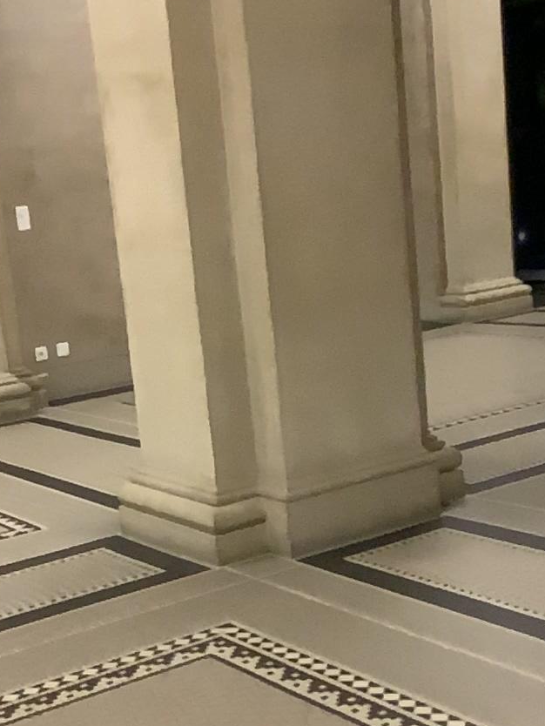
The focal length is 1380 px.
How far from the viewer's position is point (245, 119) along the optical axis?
15.4ft

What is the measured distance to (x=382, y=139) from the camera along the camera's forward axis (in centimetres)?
499

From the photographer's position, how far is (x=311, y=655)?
3.87 metres

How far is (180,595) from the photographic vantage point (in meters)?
4.49

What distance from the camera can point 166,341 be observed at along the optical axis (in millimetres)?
4999

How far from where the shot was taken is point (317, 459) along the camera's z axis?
195 inches

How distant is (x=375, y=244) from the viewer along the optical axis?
500cm
